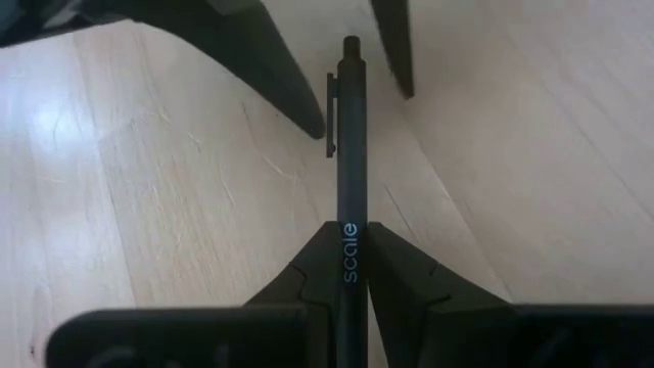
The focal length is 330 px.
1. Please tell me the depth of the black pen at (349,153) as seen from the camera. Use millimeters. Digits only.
106
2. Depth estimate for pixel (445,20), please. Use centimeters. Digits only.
12.8
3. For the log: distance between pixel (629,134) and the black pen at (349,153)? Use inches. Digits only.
3.4
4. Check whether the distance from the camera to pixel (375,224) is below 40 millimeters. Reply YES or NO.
NO
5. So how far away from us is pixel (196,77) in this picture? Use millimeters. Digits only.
162
